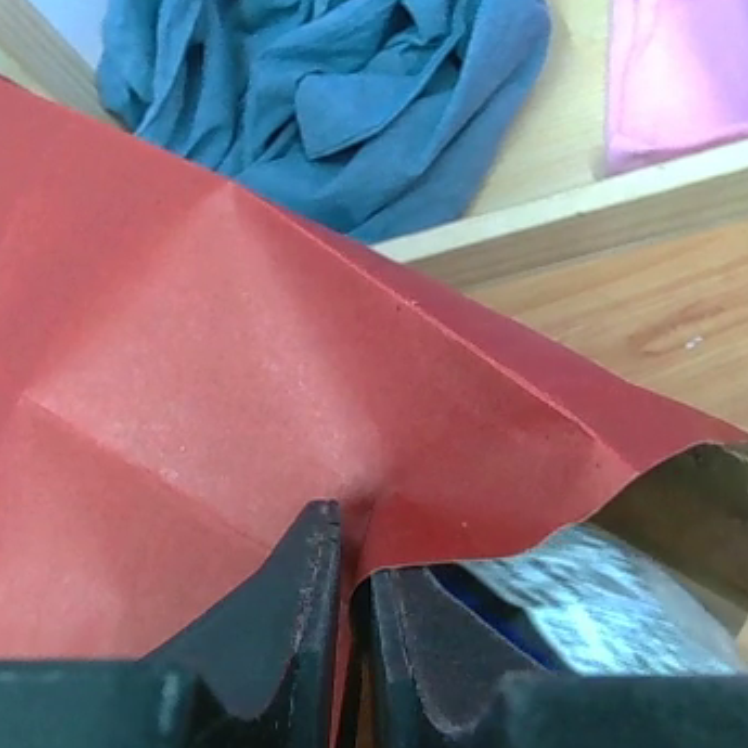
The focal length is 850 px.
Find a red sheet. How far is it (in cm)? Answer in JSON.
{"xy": [33, 376], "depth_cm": 17.0}
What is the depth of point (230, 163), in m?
0.51
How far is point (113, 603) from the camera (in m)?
0.15
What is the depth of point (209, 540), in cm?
15.0
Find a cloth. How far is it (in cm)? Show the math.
Location: (332, 50)
Endpoints: (100, 70), (538, 70)
Span in pixels = 538 - 100 = 438 px
True span: about 24.8 cm
Depth = focal length * true span / span in pixels = 850 * 24.8 / 438 = 48.1 cm
